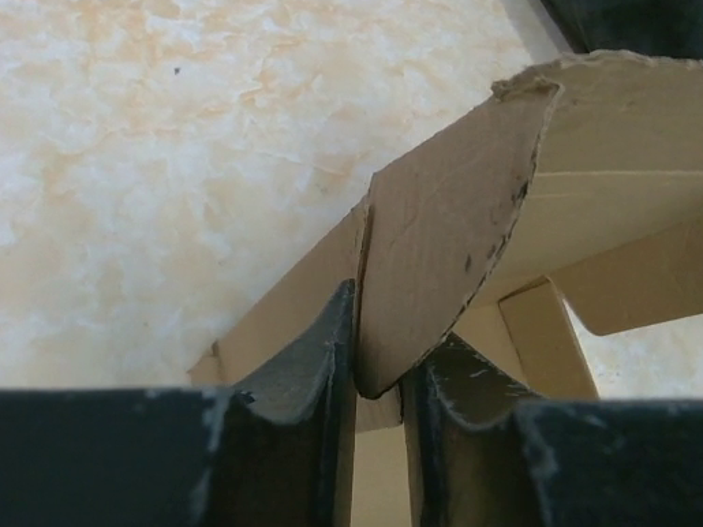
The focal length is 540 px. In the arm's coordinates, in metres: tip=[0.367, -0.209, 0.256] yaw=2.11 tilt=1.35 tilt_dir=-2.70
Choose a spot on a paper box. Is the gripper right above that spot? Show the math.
Paper box: at (590, 186)
Going straight down, the gripper lands at: (387, 297)
Error right in the image ≈ 0.077 m
Error up in the image ≈ 0.051 m
Image right, in the arm's axes = (cos(yaw), sin(yaw)) = (cos(2.11), sin(2.11)) = (-0.513, 0.858)
Image up, in the arm's axes = (-sin(yaw), cos(yaw)) = (-0.858, -0.513)
Move = error right · image right + error up · image up = 0.077 · (-0.513, 0.858) + 0.051 · (-0.858, -0.513) = (-0.083, 0.040) m
New position = tip + move = (0.367, -0.209) + (-0.083, 0.040) = (0.284, -0.169) m
Distance to move = √((-0.083)² + 0.040²) = 0.092 m
Lined up (within 0.02 m)? 0.092 ≥ 0.02, so no
